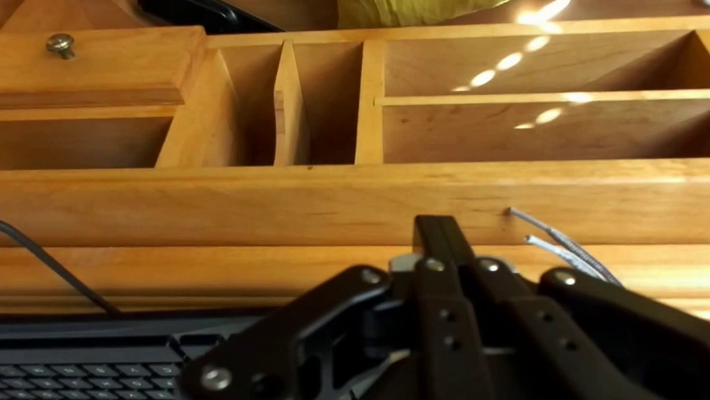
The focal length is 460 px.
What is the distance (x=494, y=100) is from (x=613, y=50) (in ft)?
0.460

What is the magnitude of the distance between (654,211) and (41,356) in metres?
0.311

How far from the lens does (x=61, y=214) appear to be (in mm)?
249

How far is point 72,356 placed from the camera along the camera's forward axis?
0.225 m

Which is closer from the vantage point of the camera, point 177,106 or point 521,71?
point 177,106

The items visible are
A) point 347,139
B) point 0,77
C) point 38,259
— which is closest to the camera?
point 38,259

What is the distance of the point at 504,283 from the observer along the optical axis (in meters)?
0.119

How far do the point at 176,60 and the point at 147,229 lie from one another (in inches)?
7.09

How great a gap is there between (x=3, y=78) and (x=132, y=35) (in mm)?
106

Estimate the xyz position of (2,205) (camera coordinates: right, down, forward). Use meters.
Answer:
(-0.192, 0.003, 0.249)

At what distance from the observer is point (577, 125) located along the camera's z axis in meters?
0.360

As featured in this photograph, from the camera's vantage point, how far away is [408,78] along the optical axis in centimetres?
43.0

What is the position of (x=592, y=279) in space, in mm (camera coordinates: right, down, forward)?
(62, 21, 121)

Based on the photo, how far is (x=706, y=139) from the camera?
366mm

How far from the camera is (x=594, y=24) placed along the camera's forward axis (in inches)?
15.46

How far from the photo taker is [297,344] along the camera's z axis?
9.4cm

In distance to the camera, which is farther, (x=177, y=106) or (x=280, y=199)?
(x=177, y=106)

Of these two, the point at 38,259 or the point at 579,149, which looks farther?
the point at 579,149

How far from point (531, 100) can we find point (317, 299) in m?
0.291

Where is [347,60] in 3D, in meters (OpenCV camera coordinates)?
(-0.007, -0.126, 0.417)

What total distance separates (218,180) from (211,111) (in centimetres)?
17.7

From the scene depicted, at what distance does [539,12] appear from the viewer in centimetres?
54.4

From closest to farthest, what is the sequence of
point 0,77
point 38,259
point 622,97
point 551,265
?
point 551,265, point 38,259, point 622,97, point 0,77
